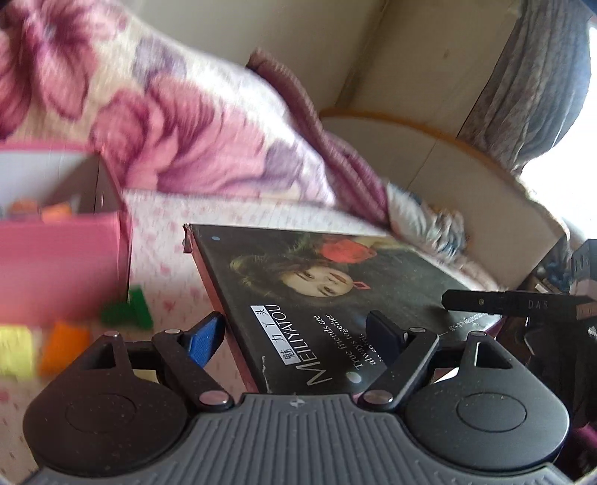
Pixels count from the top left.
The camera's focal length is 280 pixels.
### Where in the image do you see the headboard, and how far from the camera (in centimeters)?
(448, 157), 108.2 centimetres

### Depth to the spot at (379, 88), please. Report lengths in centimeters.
138.9 centimetres.

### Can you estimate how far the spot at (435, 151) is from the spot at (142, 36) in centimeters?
121.1 centimetres.

